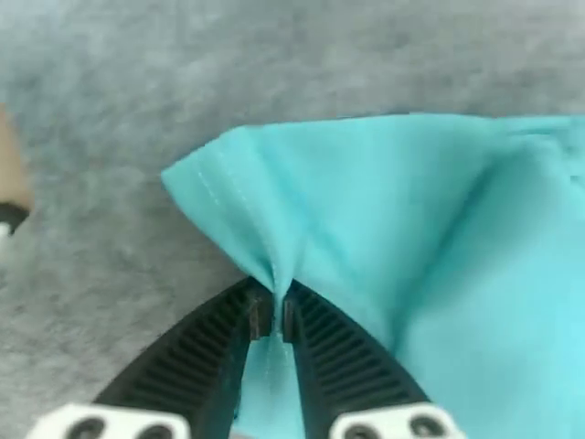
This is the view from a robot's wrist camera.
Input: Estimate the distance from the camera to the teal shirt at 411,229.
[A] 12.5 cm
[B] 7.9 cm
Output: A
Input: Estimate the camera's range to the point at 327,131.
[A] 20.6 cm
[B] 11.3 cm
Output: B
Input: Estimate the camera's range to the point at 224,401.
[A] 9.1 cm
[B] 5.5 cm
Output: A
